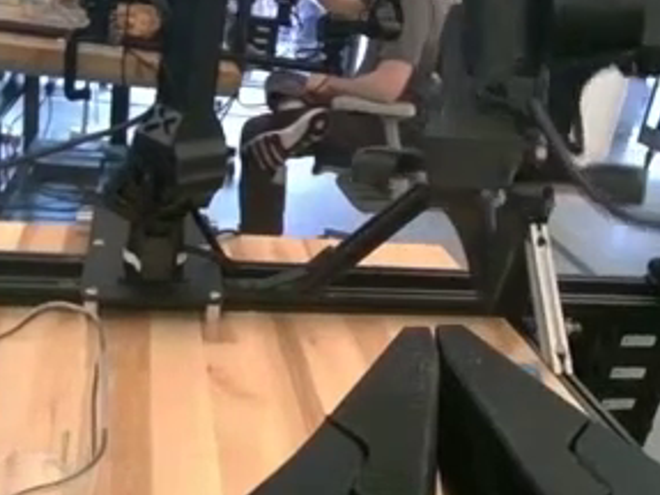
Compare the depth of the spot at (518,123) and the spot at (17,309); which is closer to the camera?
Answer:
the spot at (518,123)
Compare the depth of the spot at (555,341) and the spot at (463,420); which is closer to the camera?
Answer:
the spot at (463,420)
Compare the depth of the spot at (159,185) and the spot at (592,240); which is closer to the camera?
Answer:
the spot at (159,185)
